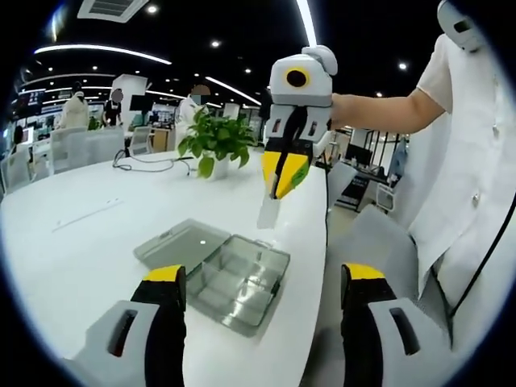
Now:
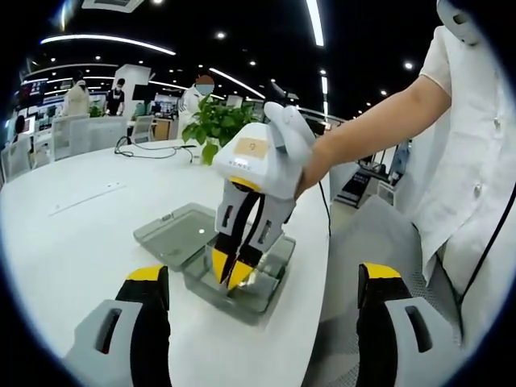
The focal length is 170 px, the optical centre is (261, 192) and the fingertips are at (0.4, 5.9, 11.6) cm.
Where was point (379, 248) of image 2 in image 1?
[374, 260]
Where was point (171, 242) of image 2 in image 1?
[170, 258]
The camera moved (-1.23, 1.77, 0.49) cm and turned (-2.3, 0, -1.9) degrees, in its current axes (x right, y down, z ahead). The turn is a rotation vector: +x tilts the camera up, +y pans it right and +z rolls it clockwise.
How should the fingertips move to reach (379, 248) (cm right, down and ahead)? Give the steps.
In image 1: (374, 260)
Lens distortion: too large to triangulate
Depth by eye ≈ 23.1 cm
Right of the camera ≈ 20.4 cm
Down from the camera ≈ 9.7 cm
Offset = (right, down, depth) − fingertips = (20.4, 9.7, 23.1) − (0.4, 5.9, 11.6) = (20.0, 3.8, 11.5) cm
Between the fingers? no
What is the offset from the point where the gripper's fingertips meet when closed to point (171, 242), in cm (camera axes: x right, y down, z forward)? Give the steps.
In image 1: (170, 258)
Lens distortion: too large to triangulate
Depth by eye ≈ 23.4 cm
Right of the camera ≈ -14.3 cm
Down from the camera ≈ 7.9 cm
Offset = (right, down, depth) − fingertips = (-14.3, 7.9, 23.4) − (0.4, 5.9, 11.6) = (-14.7, 2.0, 11.8) cm
Between the fingers? no
